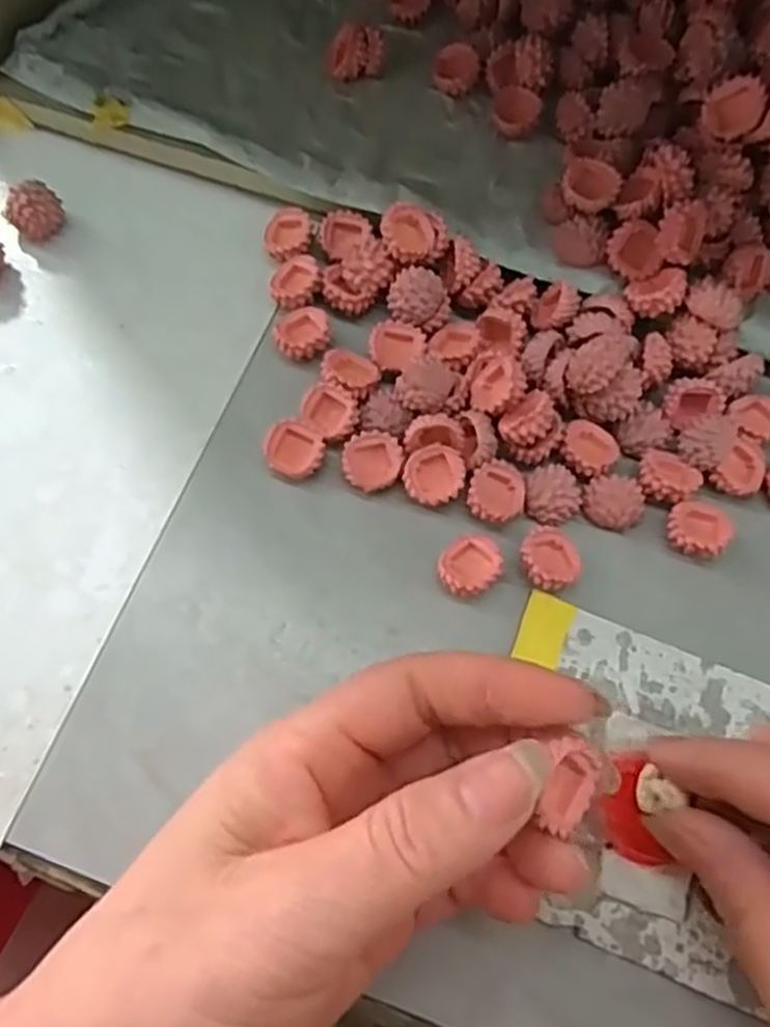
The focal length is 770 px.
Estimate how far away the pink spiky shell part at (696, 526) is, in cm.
25.4
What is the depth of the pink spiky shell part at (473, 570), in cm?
24.7
